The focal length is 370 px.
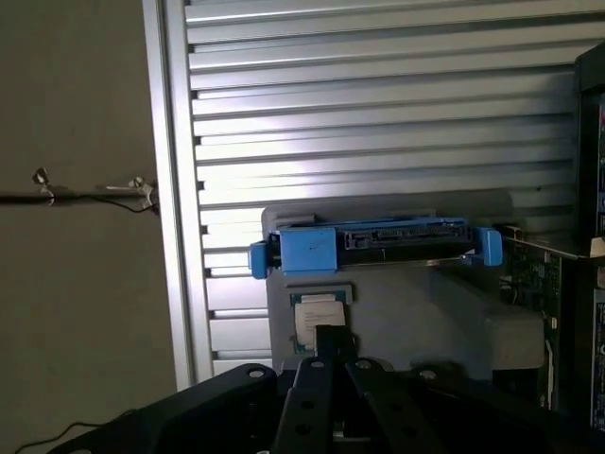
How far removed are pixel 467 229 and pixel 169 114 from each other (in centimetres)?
26.6

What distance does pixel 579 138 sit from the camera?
0.291m

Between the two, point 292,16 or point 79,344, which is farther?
point 79,344

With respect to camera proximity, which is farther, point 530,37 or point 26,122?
point 26,122

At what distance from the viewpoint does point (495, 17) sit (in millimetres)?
301

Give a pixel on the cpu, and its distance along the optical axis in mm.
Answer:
(317, 313), 311 mm

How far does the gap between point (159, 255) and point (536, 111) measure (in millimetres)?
1091

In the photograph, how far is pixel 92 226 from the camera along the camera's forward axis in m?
1.179

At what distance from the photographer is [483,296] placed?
0.729 ft

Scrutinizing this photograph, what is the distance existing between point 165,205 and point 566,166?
34.7cm

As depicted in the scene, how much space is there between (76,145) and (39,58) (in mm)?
293

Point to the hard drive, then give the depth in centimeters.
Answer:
(378, 244), 17.3 centimeters

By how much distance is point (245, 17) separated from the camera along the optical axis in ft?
1.024

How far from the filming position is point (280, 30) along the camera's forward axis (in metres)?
0.311

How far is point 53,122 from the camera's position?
1170 millimetres

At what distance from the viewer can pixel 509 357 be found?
7.28 inches

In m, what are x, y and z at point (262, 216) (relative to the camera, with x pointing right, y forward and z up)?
(-0.034, 0.322, 0.013)

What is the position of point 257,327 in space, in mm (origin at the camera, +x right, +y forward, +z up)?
(-40, 336, -87)

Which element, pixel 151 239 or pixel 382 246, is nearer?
pixel 382 246
